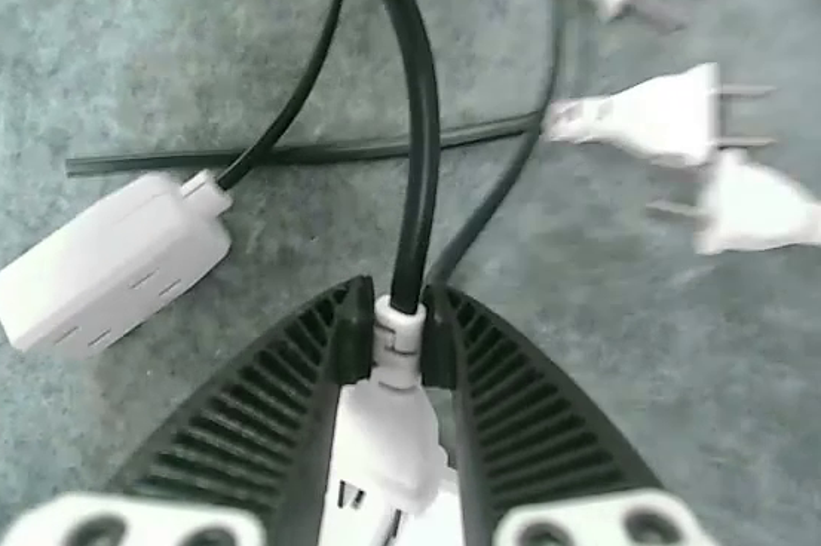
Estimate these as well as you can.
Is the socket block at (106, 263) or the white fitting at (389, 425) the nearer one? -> white fitting
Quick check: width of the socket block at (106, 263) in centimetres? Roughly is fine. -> 3
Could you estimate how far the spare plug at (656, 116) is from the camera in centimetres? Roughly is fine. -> 16
